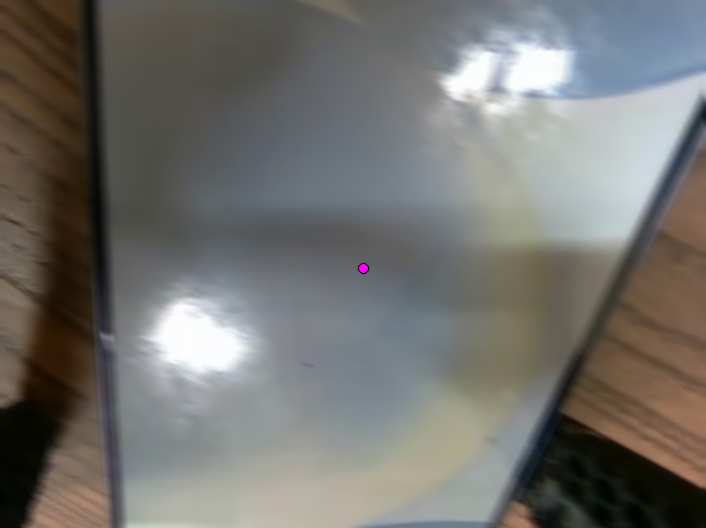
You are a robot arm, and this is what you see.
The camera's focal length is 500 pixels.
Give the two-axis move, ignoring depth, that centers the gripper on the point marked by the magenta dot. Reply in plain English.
Depth aside, aligning with the point marked by the magenta dot needs a move of 1.3 cm right and 3.5 cm up.

